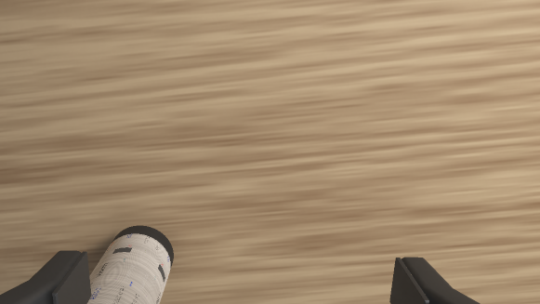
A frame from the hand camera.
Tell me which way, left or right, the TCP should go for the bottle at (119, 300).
left

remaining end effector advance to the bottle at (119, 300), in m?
0.092m

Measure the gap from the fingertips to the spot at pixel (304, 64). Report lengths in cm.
20.4cm

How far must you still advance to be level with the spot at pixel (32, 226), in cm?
19.0cm

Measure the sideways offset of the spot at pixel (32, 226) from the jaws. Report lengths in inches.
7.3in left

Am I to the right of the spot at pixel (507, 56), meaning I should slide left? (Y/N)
N

